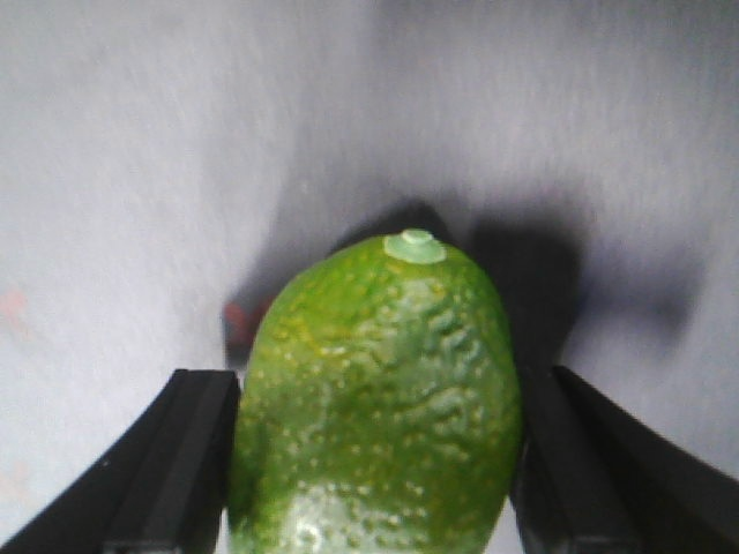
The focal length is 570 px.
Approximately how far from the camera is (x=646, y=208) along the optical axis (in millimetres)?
113

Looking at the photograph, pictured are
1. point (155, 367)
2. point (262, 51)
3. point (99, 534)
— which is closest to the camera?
point (99, 534)

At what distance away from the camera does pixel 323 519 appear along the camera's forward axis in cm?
9.0

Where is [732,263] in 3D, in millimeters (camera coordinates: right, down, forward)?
(73, 1, 116)

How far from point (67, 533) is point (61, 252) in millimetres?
74

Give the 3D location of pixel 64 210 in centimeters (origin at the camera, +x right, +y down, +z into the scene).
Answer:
(-6.6, -1.0, 12.4)

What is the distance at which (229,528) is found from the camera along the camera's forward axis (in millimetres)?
100

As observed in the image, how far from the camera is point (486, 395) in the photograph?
0.308ft

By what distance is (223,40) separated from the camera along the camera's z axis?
109 millimetres

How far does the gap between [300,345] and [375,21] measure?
0.201 ft

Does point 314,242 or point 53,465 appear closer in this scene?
point 314,242

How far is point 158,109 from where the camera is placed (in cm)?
11.5

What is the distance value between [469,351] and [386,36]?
60mm

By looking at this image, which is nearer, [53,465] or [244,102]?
[244,102]

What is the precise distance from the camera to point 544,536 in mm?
85

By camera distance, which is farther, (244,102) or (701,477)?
(244,102)

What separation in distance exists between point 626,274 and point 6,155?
132 millimetres

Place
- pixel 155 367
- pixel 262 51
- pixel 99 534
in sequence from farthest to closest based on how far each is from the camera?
1. pixel 155 367
2. pixel 262 51
3. pixel 99 534

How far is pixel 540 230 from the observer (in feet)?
0.384

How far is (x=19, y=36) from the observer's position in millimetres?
112

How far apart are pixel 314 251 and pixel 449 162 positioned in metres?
0.034

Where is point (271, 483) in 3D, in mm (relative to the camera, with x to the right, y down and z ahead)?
(-16, 37, 93)

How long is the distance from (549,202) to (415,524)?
65mm
